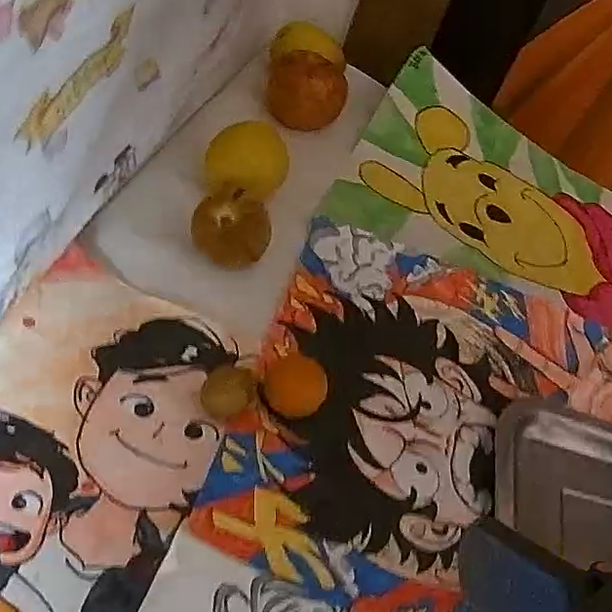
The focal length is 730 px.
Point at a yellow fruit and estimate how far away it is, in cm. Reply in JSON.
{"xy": [246, 156], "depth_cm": 44.8}
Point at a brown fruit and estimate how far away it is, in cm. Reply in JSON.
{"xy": [231, 229], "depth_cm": 41.8}
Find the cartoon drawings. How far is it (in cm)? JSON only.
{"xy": [127, 453], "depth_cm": 34.5}
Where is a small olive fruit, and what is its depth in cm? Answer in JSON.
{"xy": [229, 392], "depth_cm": 35.8}
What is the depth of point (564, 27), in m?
0.71
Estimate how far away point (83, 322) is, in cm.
38.5
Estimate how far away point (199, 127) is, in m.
0.53
